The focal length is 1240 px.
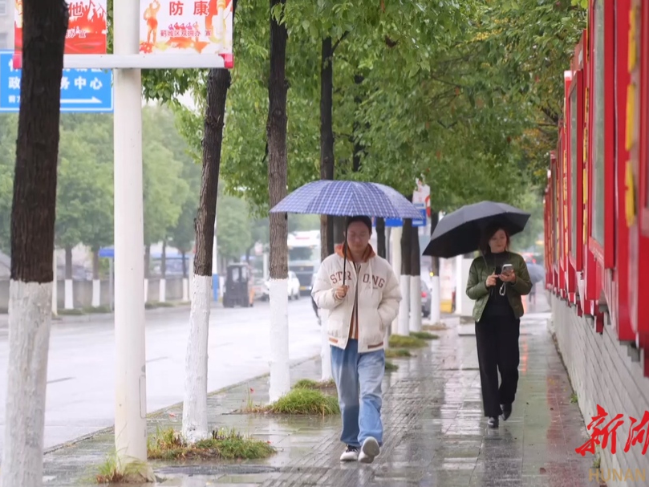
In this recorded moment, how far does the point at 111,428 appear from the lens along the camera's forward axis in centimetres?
1209

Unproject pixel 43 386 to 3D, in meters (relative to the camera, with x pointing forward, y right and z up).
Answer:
(5.47, -1.24, -0.63)

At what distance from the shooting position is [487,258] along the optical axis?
11131mm

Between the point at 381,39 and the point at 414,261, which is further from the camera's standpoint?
the point at 414,261

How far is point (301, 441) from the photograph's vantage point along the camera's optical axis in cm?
1059

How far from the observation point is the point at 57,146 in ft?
17.8

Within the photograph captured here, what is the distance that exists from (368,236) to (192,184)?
6588cm

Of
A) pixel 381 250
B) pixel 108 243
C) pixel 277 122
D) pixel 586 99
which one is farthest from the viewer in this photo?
pixel 108 243

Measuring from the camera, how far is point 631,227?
14.4 ft

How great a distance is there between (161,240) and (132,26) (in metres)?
59.0

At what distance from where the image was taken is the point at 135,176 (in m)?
8.47

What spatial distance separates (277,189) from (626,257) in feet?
27.0

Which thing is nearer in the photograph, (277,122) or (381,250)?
(277,122)

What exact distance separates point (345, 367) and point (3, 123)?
145ft

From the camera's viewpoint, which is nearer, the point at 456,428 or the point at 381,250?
the point at 456,428

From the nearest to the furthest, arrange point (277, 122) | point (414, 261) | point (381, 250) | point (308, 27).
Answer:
point (308, 27)
point (277, 122)
point (381, 250)
point (414, 261)

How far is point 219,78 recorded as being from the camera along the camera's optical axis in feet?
34.4

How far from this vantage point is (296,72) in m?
16.4

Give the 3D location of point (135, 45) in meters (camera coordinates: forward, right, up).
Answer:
(8.60, -1.31, 1.38)

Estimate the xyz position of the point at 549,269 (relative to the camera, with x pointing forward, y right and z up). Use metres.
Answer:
(25.99, 4.66, -0.55)

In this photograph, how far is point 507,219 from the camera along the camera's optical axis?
11.3 meters

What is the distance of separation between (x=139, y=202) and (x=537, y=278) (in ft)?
133

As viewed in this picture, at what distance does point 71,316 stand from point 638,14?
149 feet
